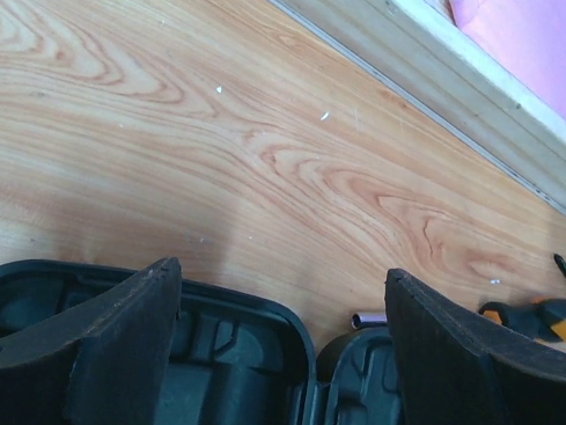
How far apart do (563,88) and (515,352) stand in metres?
0.368

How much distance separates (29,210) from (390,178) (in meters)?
0.195

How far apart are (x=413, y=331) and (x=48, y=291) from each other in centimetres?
13.3

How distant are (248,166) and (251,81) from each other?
47 millimetres

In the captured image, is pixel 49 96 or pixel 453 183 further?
pixel 453 183

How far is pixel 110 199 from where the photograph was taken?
19.9 cm

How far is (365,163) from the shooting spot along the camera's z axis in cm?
26.9

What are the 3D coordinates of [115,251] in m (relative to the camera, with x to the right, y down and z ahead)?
(-0.073, 0.017, 0.197)

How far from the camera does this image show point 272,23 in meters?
0.255

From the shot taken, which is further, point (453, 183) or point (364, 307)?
point (453, 183)

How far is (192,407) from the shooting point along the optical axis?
0.186m

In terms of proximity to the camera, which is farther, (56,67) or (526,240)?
(526,240)

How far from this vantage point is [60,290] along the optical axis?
171mm

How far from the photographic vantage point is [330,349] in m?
0.215

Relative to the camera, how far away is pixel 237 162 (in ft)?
0.758

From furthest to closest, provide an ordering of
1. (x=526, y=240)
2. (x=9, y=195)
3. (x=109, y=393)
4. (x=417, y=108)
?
(x=526, y=240) → (x=417, y=108) → (x=9, y=195) → (x=109, y=393)

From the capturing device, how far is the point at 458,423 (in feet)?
0.282

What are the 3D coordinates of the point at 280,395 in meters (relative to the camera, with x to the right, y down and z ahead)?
(-0.001, 0.081, 0.198)

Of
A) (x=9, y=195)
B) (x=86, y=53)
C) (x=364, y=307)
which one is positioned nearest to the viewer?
(x=9, y=195)

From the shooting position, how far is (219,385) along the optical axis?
0.194 m

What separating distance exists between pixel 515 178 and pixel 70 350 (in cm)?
33.3

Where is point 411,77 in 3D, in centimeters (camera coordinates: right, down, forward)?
(7.8, -8.2, 27.3)

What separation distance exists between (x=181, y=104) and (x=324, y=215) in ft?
0.313
